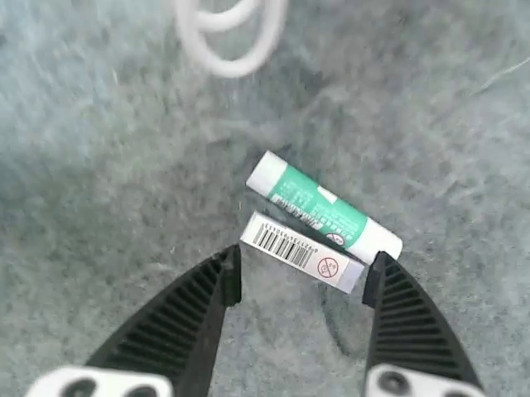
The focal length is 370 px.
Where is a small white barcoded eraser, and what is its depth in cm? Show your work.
Pixel: (300, 251)
Endpoints: (246, 226), (358, 279)
Size in the image = sqrt((358 - 246)^2 + (279 - 226)^2) = 124 px
True size: about 5.9 cm
Depth = focal length * true size / size in the image = 370 * 5.9 / 124 = 17.6 cm
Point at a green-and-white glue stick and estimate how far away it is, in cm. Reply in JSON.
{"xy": [323, 211], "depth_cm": 17.5}
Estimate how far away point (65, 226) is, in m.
0.18
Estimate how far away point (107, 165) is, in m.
0.18
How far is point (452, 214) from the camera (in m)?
0.20
